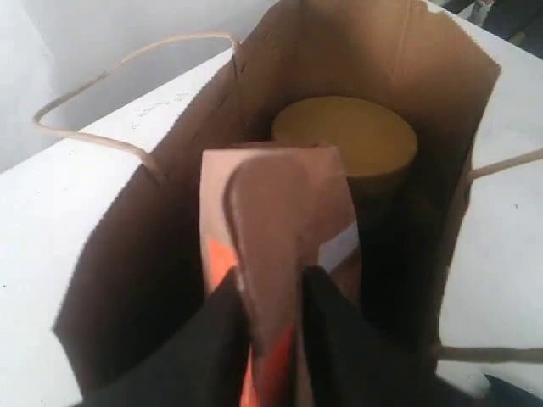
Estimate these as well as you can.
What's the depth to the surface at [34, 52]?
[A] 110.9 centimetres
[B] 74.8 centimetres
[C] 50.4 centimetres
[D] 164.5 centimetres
C
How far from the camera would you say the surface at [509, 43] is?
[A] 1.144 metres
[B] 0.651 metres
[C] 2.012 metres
B
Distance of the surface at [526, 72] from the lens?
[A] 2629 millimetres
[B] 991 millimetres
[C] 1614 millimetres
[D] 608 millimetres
D
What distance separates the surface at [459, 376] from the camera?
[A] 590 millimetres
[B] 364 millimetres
B
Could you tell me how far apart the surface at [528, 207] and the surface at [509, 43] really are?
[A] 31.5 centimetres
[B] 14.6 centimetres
A
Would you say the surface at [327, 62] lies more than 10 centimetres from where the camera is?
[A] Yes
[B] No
A
